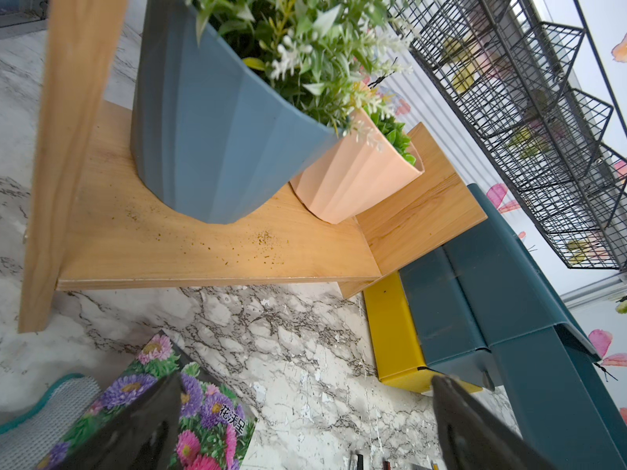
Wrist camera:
Query: Which sits further from the lens, the surface at (182, 178) or the surface at (320, 183)? Answer in a sentence.
Result: That's the surface at (320, 183).
Query: Compute the depth of the surface at (310, 384) in camera coordinates. Answer in a sentence.
Result: It's 29.4 cm away.
Query: What's the camera depth reading for the surface at (50, 59)? Tell me briefly.
Result: Somewhere near 6.3 cm.
